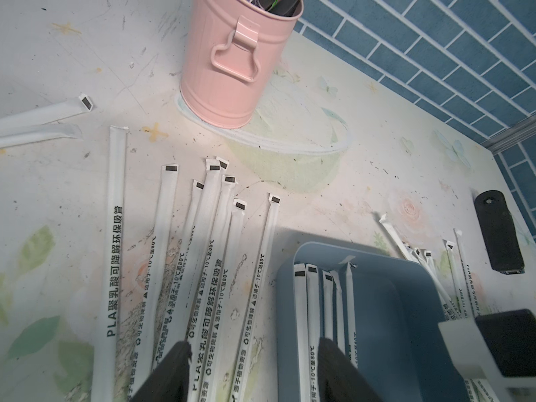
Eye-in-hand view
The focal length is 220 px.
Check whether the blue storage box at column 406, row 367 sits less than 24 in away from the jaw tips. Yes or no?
yes
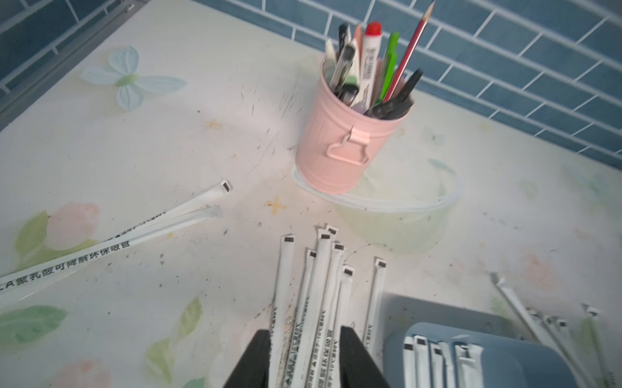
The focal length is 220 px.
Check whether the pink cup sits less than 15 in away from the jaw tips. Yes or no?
yes
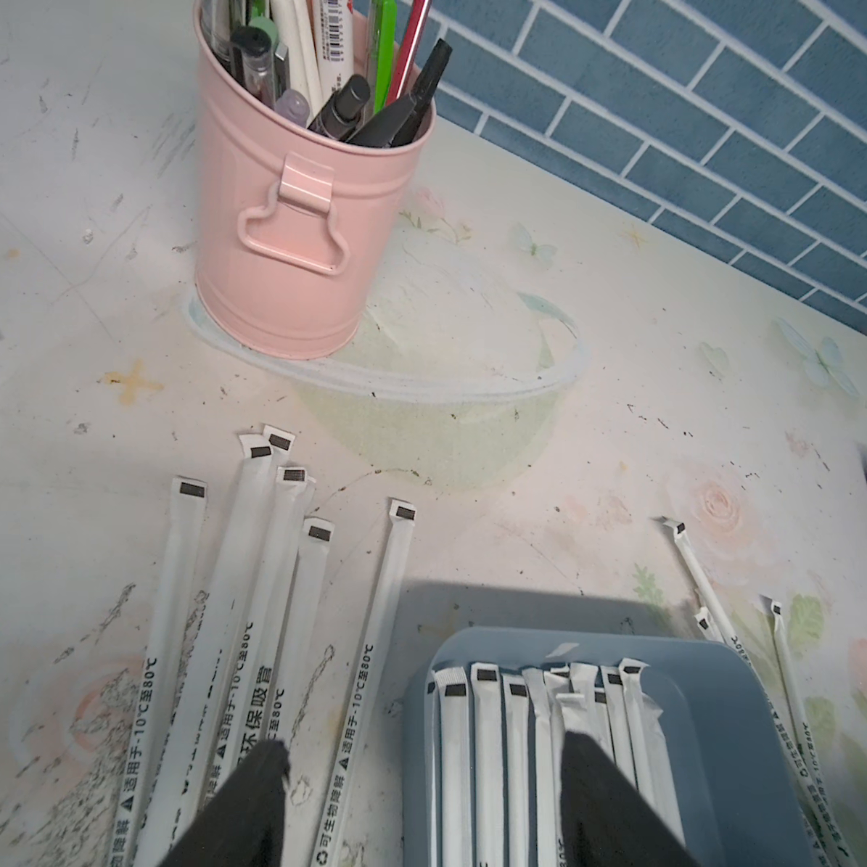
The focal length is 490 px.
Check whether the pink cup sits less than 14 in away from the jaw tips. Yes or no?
yes
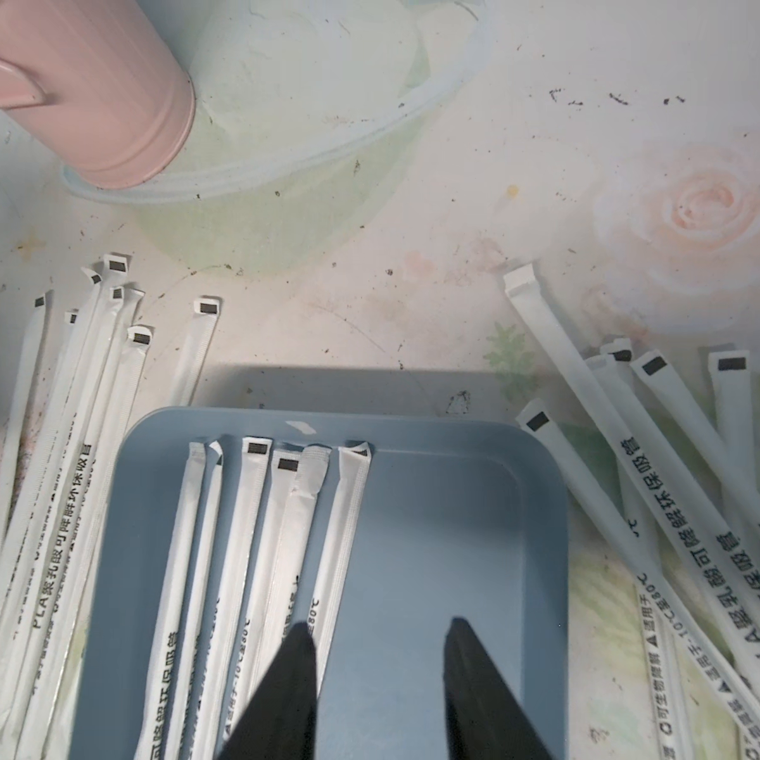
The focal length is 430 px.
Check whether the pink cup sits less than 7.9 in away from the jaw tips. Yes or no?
no
